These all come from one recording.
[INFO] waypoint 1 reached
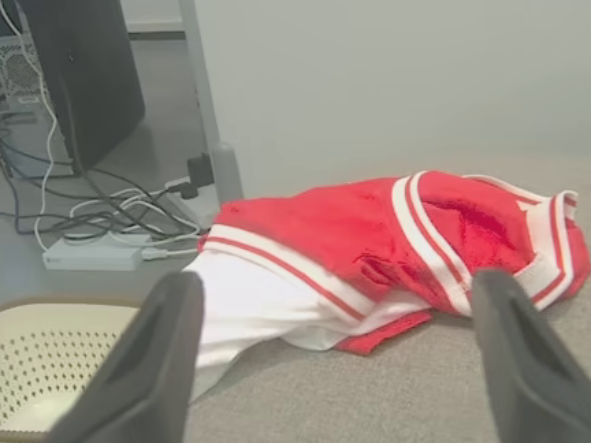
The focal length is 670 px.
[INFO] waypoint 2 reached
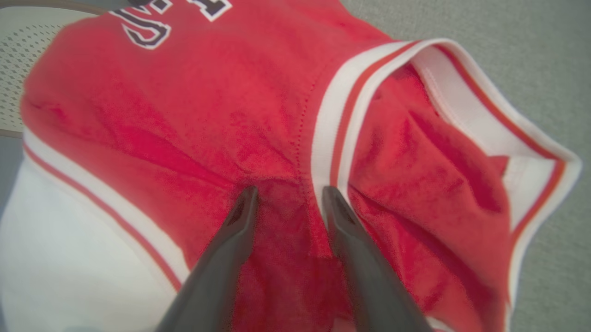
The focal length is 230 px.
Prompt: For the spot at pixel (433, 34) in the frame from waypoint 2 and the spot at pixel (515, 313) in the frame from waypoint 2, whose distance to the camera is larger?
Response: the spot at pixel (433, 34) in the frame from waypoint 2

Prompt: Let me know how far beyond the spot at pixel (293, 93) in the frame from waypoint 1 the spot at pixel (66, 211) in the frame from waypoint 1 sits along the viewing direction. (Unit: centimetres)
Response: 56.3 centimetres

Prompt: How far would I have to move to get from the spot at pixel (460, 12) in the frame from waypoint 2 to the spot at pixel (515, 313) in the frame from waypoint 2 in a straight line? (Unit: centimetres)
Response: 18.8 centimetres

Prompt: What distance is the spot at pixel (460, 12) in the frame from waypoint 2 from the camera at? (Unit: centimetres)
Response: 15.5 centimetres

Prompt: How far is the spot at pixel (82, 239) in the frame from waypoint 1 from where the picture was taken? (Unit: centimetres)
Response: 135.1 centimetres

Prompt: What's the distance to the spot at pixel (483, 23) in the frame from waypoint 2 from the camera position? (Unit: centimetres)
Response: 15.4 centimetres

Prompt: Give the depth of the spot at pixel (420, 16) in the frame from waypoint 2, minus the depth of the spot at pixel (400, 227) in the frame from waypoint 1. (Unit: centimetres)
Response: -20.4 centimetres

